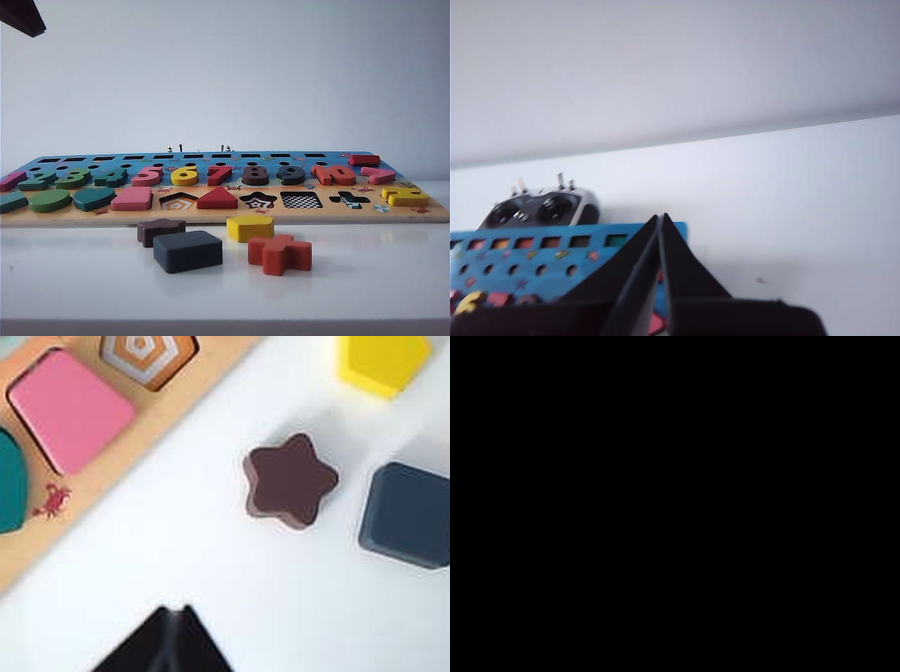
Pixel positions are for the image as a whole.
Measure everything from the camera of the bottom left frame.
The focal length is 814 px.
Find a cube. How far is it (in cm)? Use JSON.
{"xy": [413, 516], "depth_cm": 25.5}
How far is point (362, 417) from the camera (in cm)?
26.4
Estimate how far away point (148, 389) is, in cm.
23.8
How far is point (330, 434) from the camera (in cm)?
26.1
